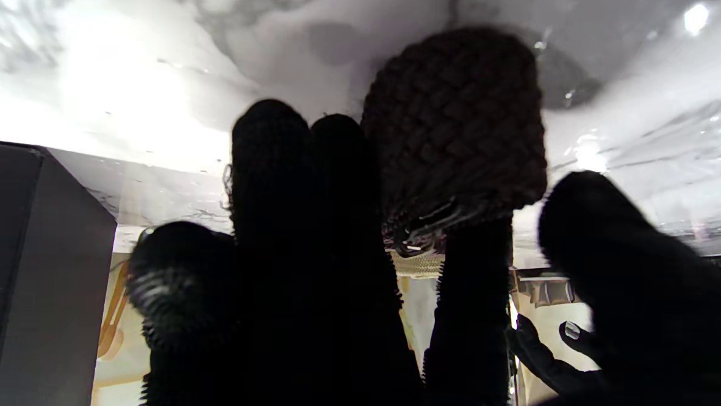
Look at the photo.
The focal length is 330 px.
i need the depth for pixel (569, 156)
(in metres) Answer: 0.142 metres.
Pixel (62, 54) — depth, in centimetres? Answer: 7.7 centimetres.
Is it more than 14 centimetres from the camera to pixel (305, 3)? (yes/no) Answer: No.
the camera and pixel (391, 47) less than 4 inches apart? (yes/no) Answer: Yes.
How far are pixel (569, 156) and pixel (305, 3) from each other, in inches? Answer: 5.0 inches.
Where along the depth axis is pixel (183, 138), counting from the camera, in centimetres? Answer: 12.1 centimetres.
